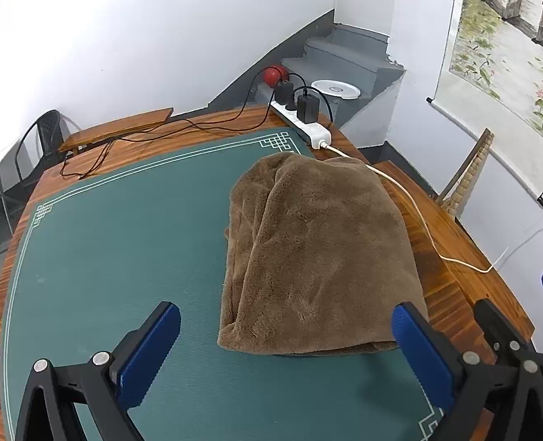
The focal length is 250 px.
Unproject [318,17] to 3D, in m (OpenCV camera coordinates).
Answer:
(0.348, -1.665, 1.535)

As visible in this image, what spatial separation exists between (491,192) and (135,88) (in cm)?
233.0

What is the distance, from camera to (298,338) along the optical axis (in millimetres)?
220

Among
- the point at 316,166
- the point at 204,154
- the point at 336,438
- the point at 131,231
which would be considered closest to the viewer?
the point at 336,438

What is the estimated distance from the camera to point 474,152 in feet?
2.54

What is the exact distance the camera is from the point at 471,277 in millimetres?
634

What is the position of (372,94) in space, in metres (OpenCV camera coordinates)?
(0.566, -0.728, 1.234)

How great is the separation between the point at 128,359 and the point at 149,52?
2031 mm

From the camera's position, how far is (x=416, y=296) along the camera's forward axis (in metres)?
0.24

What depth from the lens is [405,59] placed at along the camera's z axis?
3.527ft

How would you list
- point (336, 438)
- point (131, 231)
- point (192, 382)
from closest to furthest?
1. point (336, 438)
2. point (192, 382)
3. point (131, 231)

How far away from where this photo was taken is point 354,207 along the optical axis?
0.29 metres

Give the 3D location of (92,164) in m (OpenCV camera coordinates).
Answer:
(-0.522, -0.169, 0.588)

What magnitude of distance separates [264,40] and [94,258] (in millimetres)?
1938

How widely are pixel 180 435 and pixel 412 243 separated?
44.1cm

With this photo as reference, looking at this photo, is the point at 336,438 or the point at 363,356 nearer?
the point at 336,438

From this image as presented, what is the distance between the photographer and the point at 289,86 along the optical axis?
0.62 meters

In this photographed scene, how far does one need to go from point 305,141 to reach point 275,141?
71mm

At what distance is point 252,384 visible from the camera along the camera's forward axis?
0.24m

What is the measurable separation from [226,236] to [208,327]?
13.8cm

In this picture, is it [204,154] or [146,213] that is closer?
[146,213]

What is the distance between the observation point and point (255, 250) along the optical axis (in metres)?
0.26

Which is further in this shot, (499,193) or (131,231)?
(499,193)
